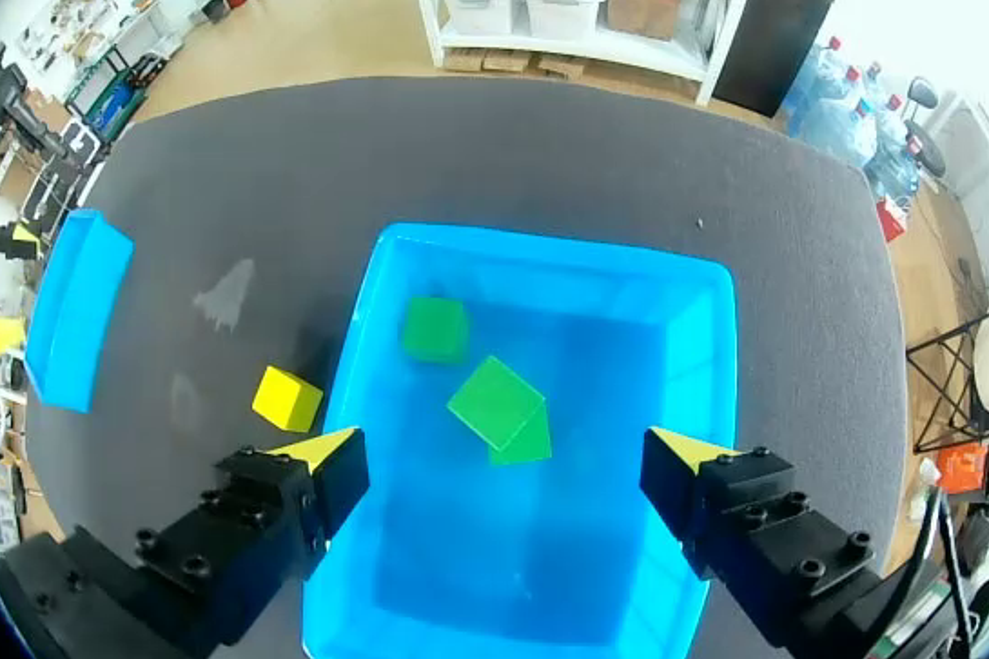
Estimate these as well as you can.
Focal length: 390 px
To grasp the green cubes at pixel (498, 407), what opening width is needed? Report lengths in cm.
About 3.0 centimetres.
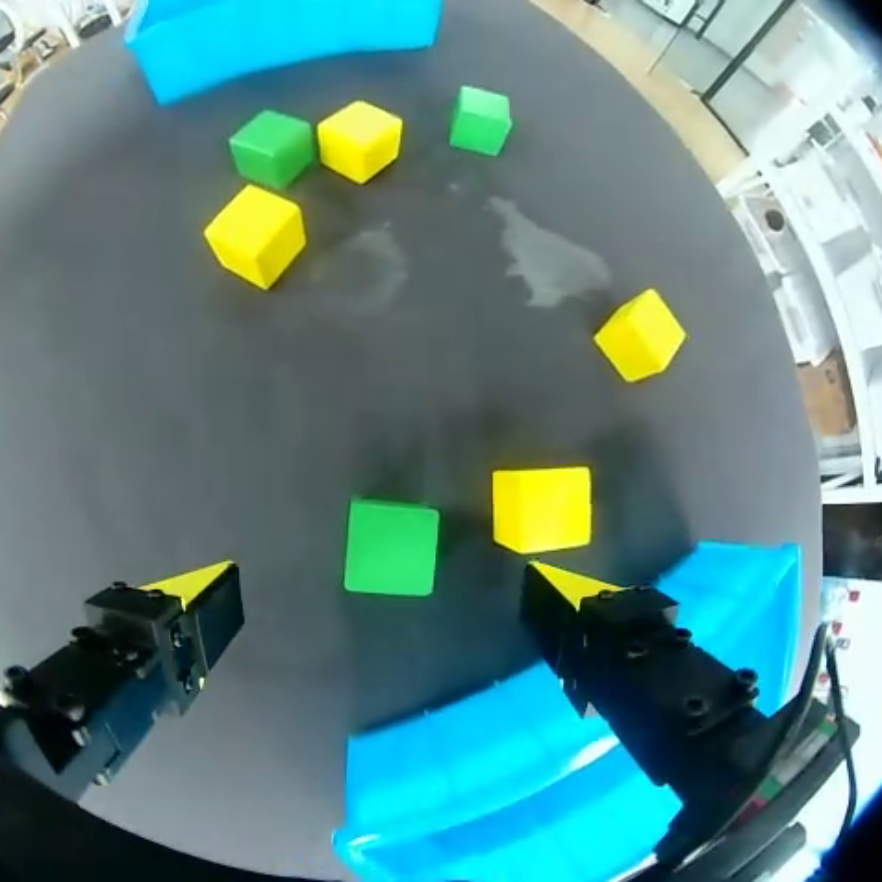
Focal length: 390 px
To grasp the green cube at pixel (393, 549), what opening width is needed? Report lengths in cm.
About 2.9 centimetres.
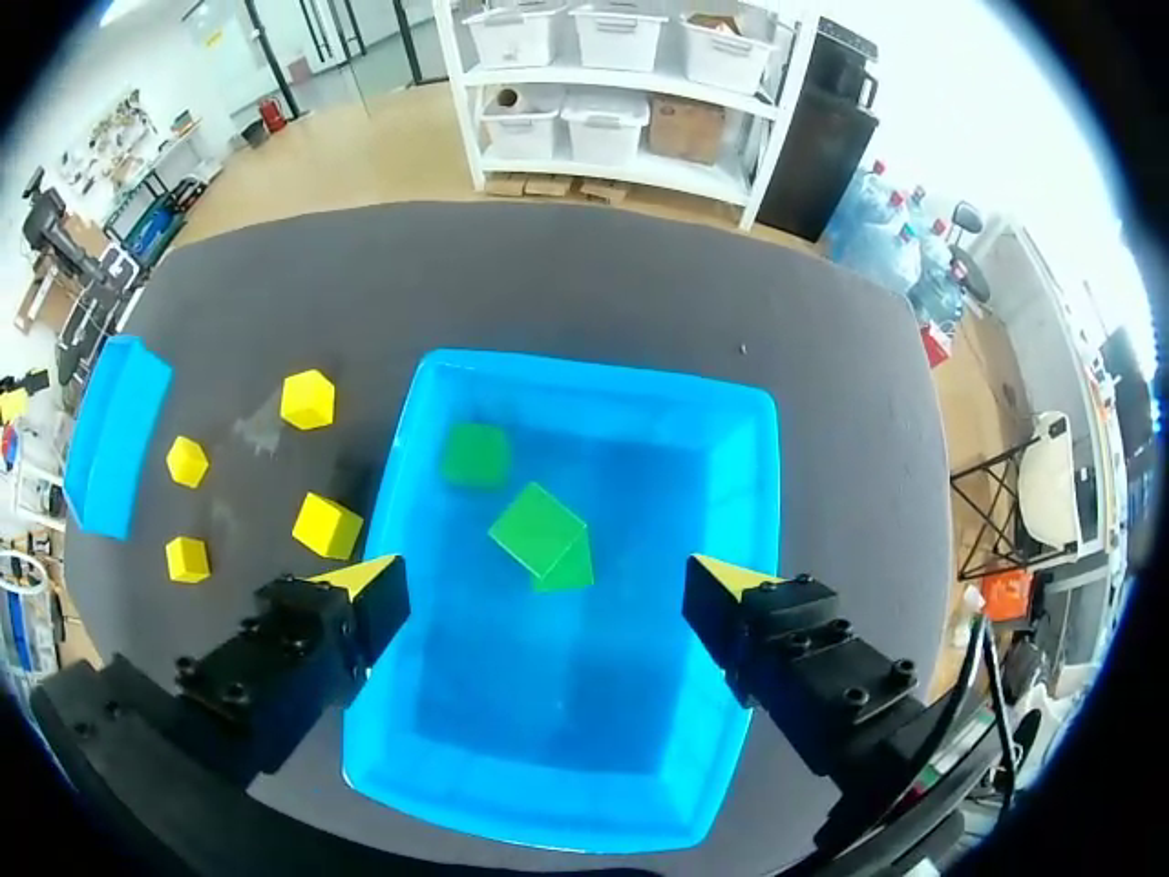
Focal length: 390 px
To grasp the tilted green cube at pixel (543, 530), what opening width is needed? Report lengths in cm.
About 3.0 centimetres.
